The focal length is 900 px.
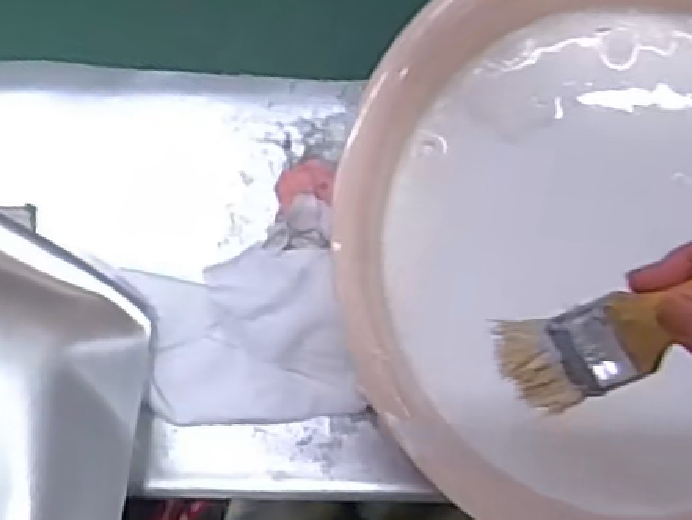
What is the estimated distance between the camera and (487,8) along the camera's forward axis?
44.7 centimetres

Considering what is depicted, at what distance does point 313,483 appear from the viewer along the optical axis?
1.696ft

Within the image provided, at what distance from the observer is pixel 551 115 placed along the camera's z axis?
1.575 ft

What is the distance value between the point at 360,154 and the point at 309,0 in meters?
0.21

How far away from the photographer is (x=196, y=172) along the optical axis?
55.4 centimetres

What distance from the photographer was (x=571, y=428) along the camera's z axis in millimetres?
523

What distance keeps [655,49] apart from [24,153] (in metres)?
0.37

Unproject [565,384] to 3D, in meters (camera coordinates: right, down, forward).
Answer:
(0.087, 0.049, 0.348)

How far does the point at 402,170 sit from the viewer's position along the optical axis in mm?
470

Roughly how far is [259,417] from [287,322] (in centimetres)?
6.4

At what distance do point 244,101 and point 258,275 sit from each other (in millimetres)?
117

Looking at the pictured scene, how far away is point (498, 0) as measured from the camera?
44.6 centimetres

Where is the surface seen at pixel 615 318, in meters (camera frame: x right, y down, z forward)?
(0.100, 0.022, 0.325)

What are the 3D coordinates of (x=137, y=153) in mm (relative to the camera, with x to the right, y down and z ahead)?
(-125, -64, 558)

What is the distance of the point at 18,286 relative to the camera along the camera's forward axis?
517 mm

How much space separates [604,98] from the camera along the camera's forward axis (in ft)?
1.56
